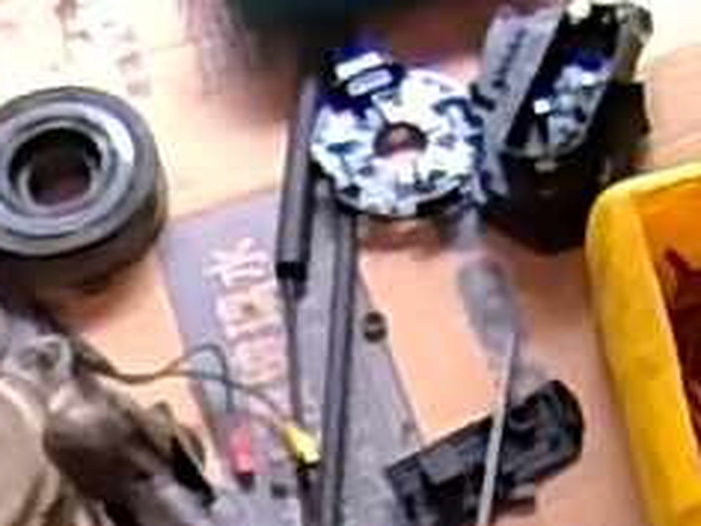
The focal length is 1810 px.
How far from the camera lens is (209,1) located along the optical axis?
1.038 m

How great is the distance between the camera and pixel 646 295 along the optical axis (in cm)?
78.1

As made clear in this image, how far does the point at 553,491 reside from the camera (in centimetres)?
84.0

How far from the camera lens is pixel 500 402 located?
0.858m

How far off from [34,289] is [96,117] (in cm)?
9.6

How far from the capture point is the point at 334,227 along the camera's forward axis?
0.931 metres

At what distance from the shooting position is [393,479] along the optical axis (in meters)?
0.855

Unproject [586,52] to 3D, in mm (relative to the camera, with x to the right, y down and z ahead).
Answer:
(117, -104, 890)

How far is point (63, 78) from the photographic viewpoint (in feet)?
3.376

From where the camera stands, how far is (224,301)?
92.7 cm

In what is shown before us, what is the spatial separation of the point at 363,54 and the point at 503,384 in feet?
0.680

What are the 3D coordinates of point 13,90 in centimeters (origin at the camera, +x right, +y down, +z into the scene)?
(-18.7, -9.5, 102.6)

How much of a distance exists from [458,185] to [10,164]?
0.764 ft

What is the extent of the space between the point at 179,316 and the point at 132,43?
0.188 meters

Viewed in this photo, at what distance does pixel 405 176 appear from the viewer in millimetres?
934

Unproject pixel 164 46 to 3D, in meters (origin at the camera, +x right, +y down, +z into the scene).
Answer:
(-0.103, -0.121, 1.030)

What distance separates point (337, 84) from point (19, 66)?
0.191 m

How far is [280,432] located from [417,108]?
19.2 centimetres
